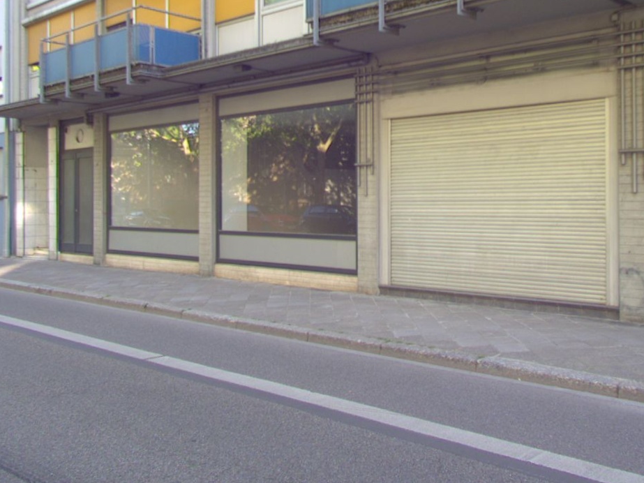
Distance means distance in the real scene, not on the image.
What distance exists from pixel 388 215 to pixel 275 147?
9750 millimetres

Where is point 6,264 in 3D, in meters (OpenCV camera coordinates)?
(-8.03, 0.53, 18.11)

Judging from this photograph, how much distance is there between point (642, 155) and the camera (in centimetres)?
768

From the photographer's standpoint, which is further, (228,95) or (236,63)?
(228,95)

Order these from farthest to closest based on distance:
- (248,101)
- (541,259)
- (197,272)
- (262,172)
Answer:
(262,172), (197,272), (248,101), (541,259)

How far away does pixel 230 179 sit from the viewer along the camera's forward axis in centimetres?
1339

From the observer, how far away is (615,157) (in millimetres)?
8003

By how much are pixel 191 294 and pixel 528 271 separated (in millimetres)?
5402

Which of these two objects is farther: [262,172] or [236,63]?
[262,172]

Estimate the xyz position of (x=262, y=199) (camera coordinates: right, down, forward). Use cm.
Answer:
(-164, -116, 1934)

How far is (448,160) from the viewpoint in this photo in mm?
9634

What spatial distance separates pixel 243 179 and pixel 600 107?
734 cm

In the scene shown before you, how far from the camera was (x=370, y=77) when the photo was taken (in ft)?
33.8

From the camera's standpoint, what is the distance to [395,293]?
10.3 meters

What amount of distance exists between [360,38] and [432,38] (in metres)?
1.00

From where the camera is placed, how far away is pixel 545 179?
861 cm

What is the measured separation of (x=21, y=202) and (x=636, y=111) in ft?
52.2

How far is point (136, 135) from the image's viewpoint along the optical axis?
1606 centimetres

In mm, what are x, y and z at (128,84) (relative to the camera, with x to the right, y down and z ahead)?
(-3429, -2719, 12309)

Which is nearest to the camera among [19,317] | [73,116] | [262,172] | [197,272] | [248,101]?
[19,317]

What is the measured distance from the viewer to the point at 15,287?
13691 mm

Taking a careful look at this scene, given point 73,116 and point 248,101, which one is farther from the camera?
point 73,116

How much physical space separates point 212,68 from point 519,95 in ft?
17.0
